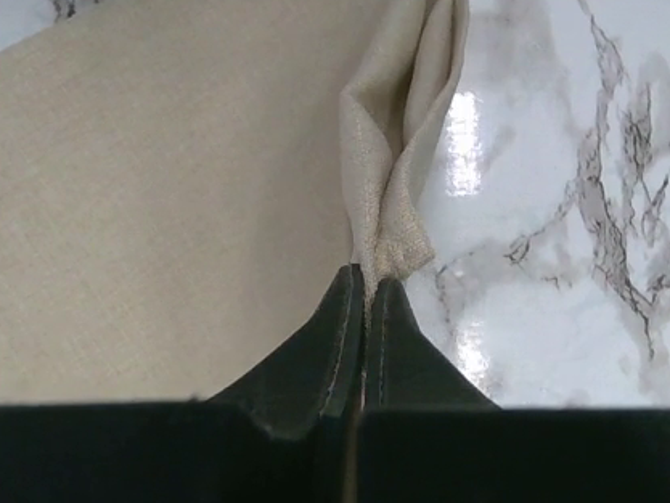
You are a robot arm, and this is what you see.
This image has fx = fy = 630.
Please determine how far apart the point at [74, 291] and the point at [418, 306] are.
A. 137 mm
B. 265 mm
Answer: A
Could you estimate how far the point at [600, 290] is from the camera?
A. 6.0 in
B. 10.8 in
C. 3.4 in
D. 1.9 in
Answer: B
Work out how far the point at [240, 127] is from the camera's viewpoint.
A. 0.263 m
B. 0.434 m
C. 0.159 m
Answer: A
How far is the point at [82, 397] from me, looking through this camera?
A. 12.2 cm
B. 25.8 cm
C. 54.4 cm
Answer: B
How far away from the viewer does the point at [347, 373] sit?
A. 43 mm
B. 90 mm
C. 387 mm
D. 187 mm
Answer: B
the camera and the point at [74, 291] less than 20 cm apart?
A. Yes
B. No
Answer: B
